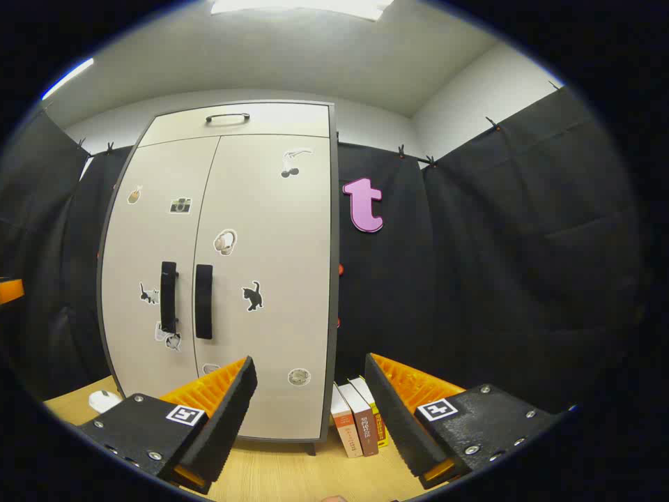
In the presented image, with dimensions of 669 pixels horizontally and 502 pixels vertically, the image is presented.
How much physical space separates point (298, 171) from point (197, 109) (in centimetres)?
41.5

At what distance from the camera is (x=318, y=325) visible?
39.1cm

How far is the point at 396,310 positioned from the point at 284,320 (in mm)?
716

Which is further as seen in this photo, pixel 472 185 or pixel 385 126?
pixel 385 126

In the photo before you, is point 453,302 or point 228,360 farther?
point 453,302

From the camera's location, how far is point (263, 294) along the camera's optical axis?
15.06 inches

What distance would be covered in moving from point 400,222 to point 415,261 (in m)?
0.229

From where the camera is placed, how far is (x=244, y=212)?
403mm

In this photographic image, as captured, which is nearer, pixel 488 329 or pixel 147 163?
pixel 147 163

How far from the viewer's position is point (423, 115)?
1.810 metres

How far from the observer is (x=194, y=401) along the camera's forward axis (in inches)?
2.70

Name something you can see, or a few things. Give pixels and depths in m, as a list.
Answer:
- black handle [228, 116]: 0.439 m
- tall beige shoe cabinet [249, 278]: 0.383 m

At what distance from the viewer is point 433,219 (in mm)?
1130

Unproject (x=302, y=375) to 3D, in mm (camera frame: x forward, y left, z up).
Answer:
(369, 56, -275)

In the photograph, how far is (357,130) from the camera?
5.856 feet

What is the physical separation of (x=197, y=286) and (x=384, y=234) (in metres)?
0.865

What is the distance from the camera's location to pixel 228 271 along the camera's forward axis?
1.237ft

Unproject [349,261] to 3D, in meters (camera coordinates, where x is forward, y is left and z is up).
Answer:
(0.969, -0.066, -0.053)
